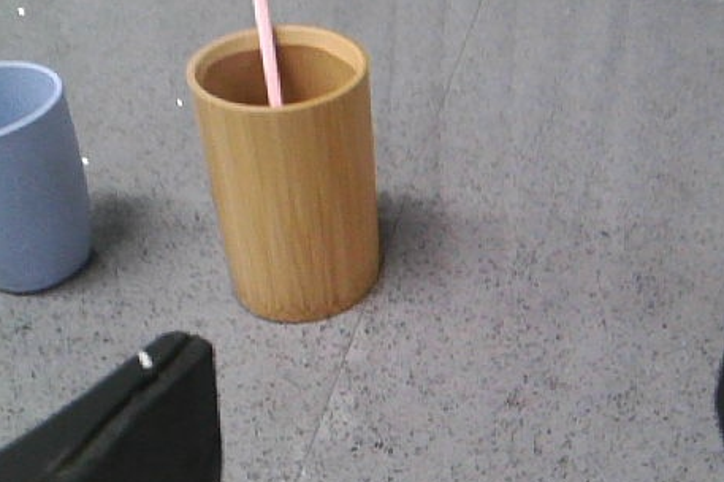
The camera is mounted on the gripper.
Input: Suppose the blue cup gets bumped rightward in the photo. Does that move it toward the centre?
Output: yes
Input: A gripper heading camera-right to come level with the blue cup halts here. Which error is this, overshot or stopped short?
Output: overshot
